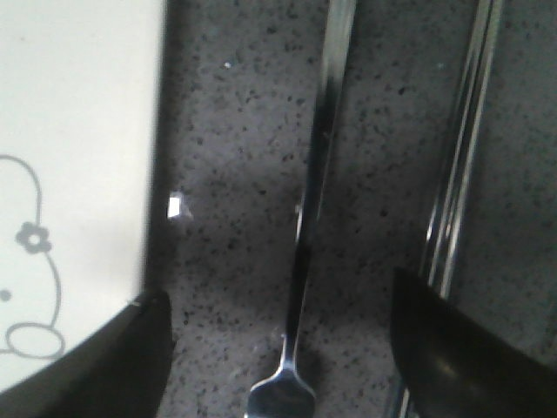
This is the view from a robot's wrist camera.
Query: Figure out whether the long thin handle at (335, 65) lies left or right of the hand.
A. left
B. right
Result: B
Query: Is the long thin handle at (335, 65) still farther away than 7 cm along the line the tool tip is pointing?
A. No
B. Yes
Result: A
